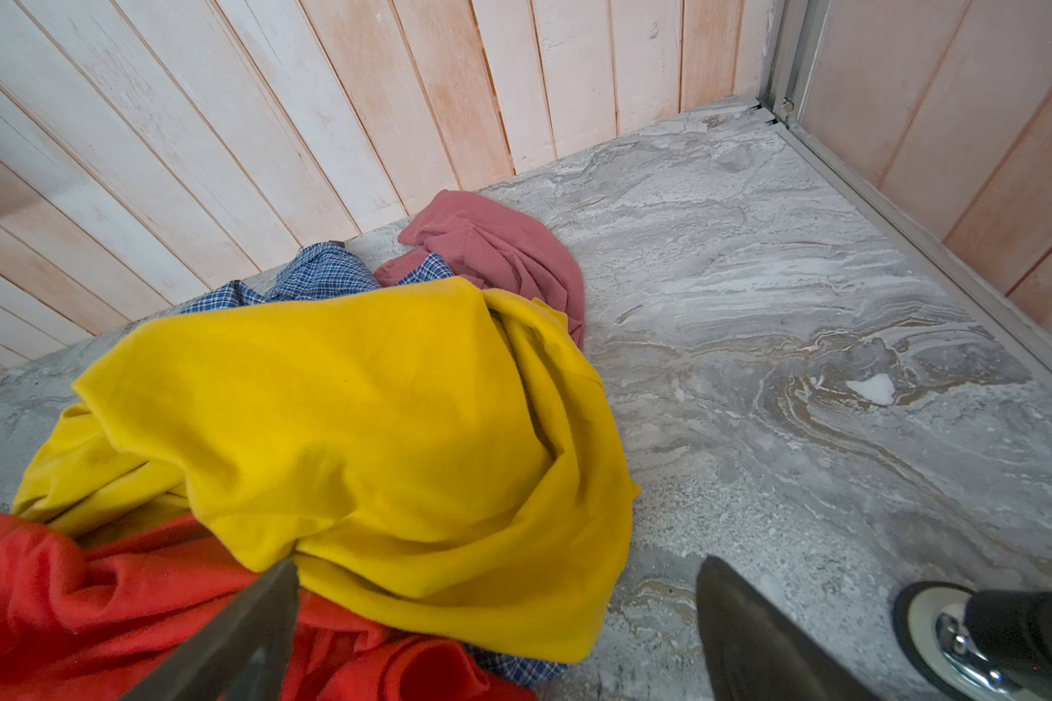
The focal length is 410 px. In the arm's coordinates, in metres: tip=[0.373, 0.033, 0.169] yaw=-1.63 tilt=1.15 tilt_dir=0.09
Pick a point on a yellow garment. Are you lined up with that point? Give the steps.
Yellow garment: at (391, 432)
Going straight down, the gripper lands at: (562, 623)
Offset right in the picture ≈ -0.046 m
Offset up in the picture ≈ 0.052 m
Picture right, in the arm's axes = (cos(yaw), sin(yaw)) = (cos(-1.63), sin(-1.63)) = (-0.059, -0.998)
Picture up, in the arm's axes = (-sin(yaw), cos(yaw)) = (0.998, -0.059)
Move = offset right × picture right + offset up × picture up = -0.046 × (-0.059, -0.998) + 0.052 × (0.998, -0.059) = (0.055, 0.043) m
Goal = tip + move = (0.373, 0.033) + (0.055, 0.043) = (0.428, 0.076) m
Length of the move = √(0.055² + 0.043²) = 0.070 m
Lined up (within 0.02 m)? 0.070 ≥ 0.02, so no
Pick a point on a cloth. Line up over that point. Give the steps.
Cloth: at (326, 271)
Going straight down, the gripper lands at: (562, 623)
Offset right in the picture ≈ -0.199 m
Offset up in the picture ≈ 0.275 m
Picture right, in the arm's axes = (cos(yaw), sin(yaw)) = (cos(-1.63), sin(-1.63)) = (-0.059, -0.998)
Picture up, in the arm's axes = (-sin(yaw), cos(yaw)) = (0.998, -0.059)
Move = offset right × picture right + offset up × picture up = -0.199 × (-0.059, -0.998) + 0.275 × (0.998, -0.059) = (0.286, 0.182) m
Goal = tip + move = (0.373, 0.033) + (0.286, 0.182) = (0.659, 0.215) m
Length of the move = √(0.286² + 0.182²) = 0.339 m
Lined up before moving (within 0.02 m)? 0.339 ≥ 0.02, so no
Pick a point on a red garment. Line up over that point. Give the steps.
Red garment: at (489, 241)
Going straight down, the gripper lands at: (562, 623)
Offset right in the picture ≈ -0.036 m
Offset up in the picture ≈ 0.257 m
Picture right, in the arm's axes = (cos(yaw), sin(yaw)) = (cos(-1.63), sin(-1.63)) = (-0.059, -0.998)
Picture up, in the arm's axes = (-sin(yaw), cos(yaw)) = (0.998, -0.059)
Move = offset right × picture right + offset up × picture up = -0.036 × (-0.059, -0.998) + 0.257 × (0.998, -0.059) = (0.259, 0.021) m
Goal = tip + move = (0.373, 0.033) + (0.259, 0.021) = (0.632, 0.054) m
Length of the move = √(0.259² + 0.021²) = 0.260 m
Lined up before moving (within 0.02 m)? 0.260 ≥ 0.02, so no
